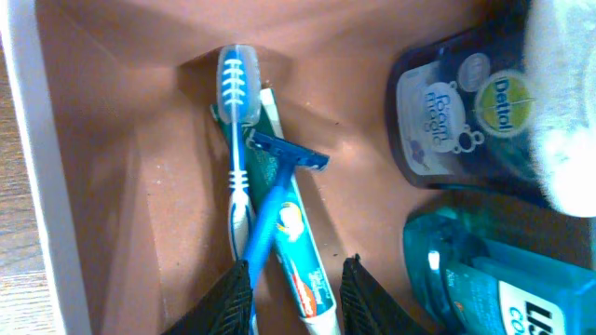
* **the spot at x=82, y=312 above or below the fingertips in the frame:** Below
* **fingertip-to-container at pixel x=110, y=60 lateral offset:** Left by 0.08 m
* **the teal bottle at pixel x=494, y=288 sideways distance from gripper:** Right by 0.08 m
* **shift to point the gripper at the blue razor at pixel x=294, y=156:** Left by 0.00 m / up by 0.01 m
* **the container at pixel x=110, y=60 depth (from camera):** 0.13 m
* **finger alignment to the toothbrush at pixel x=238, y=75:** Left by 0.03 m / up by 0.05 m
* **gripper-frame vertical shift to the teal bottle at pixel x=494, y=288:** Down by 0.03 m
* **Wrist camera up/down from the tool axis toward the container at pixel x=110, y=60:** Up
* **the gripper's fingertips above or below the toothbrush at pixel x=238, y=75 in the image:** Below
